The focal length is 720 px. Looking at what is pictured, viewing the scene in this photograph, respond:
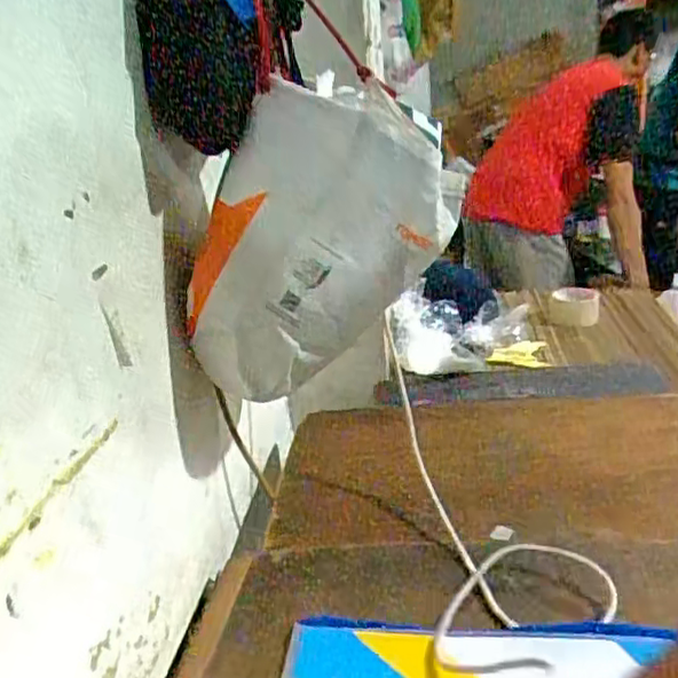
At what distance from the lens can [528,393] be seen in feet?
3.731

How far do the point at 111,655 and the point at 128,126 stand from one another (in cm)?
46.3

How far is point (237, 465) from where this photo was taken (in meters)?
0.906

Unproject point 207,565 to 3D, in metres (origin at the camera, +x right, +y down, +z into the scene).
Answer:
(-0.150, 0.258, 0.818)

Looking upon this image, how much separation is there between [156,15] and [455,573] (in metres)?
0.623

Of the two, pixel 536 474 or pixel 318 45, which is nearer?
pixel 318 45

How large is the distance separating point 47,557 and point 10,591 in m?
0.042

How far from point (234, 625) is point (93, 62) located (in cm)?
55.0

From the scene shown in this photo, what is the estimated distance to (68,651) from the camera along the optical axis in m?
0.535

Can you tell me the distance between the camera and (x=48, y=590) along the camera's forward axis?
0.510 metres

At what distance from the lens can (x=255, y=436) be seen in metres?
1.092

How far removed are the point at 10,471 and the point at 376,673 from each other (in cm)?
36.9

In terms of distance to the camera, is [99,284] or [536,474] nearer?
[99,284]

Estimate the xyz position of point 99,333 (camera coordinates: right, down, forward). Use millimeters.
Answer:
(-198, -4, 591)

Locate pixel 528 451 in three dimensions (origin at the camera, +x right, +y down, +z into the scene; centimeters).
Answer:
(25.4, 15.1, 96.0)

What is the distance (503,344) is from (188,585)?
0.691 metres

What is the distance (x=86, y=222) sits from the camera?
574 mm

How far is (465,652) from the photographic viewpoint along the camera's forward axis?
647 millimetres

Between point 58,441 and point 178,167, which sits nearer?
point 58,441

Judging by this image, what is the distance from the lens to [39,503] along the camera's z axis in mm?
502

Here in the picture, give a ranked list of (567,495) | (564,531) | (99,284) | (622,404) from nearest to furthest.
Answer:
(99,284), (564,531), (567,495), (622,404)

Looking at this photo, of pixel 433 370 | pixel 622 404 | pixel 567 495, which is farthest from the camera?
pixel 433 370

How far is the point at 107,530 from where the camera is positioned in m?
0.590
